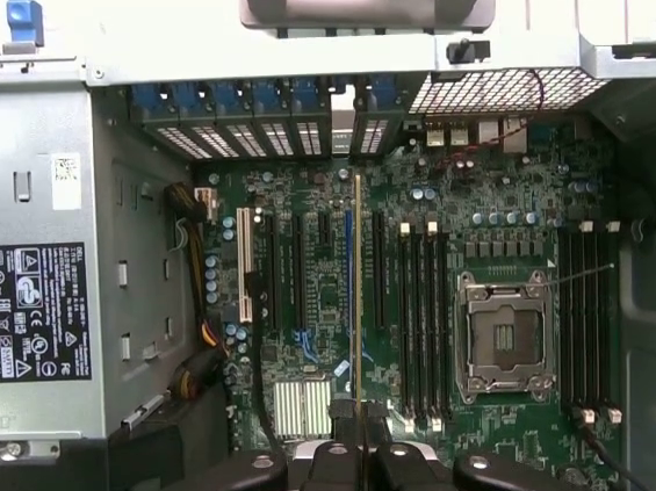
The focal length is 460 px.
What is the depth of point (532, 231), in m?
0.355
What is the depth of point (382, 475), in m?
0.103
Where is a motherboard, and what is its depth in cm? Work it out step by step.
Pixel: (488, 330)
Edges: (216, 313), (615, 307)
Span in the image = √((615 − 216)² + (313 − 307)²) = 399 px
Physical span ≈ 31.3 cm
Distance from the camera = focal length × physical span ÷ span in the image = 460 × 31.3 ÷ 399 = 36.1 cm
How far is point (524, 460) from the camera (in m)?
0.360
